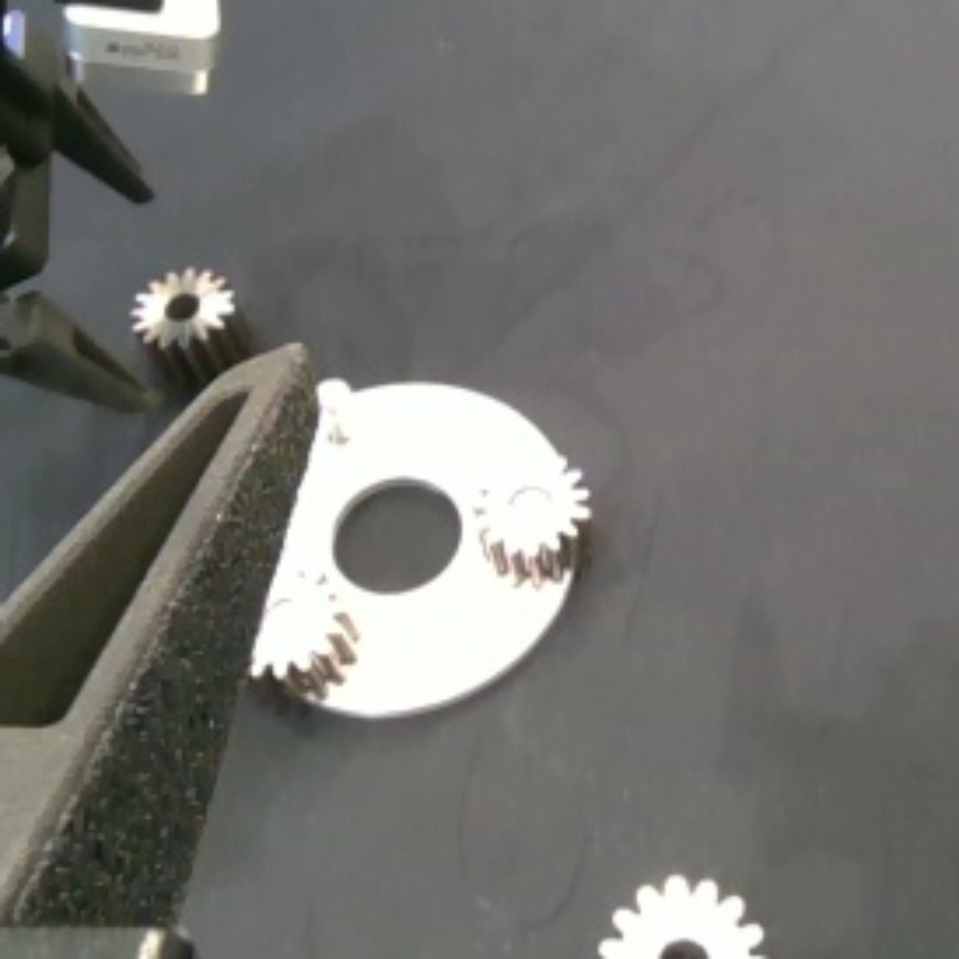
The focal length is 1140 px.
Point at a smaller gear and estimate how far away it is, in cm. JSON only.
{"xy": [306, 635], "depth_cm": 38.5}
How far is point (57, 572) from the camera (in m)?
0.09
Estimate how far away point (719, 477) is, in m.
0.46
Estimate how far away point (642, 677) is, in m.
0.41
